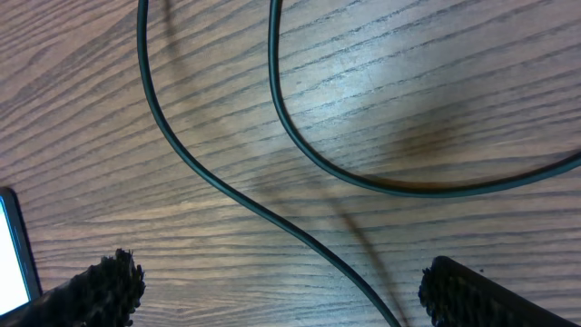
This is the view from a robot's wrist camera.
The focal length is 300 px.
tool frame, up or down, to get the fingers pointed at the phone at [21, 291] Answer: down
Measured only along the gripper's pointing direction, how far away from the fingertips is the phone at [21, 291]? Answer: 0.094 meters
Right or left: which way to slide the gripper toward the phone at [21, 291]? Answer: left
